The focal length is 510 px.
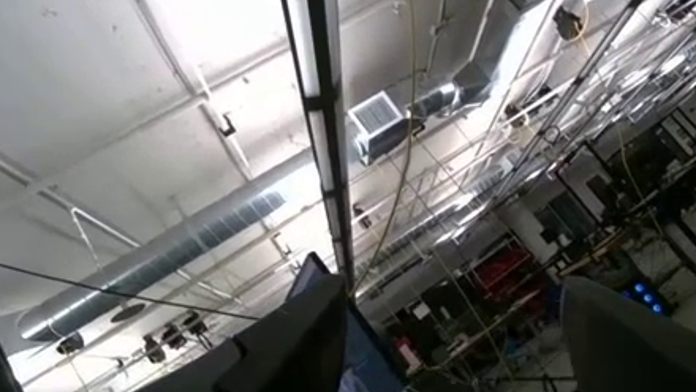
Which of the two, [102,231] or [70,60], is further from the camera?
[102,231]

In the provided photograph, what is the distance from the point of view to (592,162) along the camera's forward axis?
5340mm

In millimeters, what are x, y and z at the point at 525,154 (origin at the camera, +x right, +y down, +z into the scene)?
(1967, -463, 5483)

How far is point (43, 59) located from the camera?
8.024 ft

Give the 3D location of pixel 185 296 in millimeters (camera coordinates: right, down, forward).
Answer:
(-1516, 955, 5016)

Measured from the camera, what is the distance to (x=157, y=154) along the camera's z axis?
11.128ft

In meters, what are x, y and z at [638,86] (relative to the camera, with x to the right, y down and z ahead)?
(3.166, -1.205, 5.277)

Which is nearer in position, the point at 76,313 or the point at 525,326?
the point at 76,313

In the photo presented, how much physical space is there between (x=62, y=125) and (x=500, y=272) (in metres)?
4.043

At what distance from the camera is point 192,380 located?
6.4 centimetres

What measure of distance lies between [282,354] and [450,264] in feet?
17.802

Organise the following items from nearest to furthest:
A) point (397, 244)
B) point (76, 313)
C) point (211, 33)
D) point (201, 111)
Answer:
point (211, 33), point (201, 111), point (76, 313), point (397, 244)

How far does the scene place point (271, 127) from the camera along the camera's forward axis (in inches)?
149.31

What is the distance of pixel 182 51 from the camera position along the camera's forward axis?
2820mm

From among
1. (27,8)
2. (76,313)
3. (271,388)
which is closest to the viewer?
(271,388)

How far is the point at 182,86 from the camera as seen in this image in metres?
3.041

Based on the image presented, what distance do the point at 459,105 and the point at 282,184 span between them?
1.715m

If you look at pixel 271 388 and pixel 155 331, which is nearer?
pixel 271 388

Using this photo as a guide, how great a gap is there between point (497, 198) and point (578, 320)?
18.364 ft

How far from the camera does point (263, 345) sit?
7.3cm

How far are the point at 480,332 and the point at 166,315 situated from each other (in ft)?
9.900

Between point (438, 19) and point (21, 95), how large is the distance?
2.623 meters

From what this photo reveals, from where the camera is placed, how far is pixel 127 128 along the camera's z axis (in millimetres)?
3068
